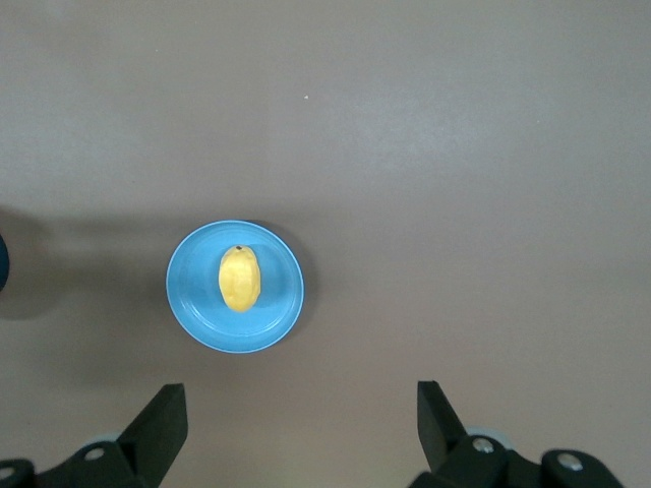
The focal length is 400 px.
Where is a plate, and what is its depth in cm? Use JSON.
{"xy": [222, 329], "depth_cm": 58.5}
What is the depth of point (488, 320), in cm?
58.0
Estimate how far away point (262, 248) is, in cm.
56.1
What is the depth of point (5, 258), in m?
0.577
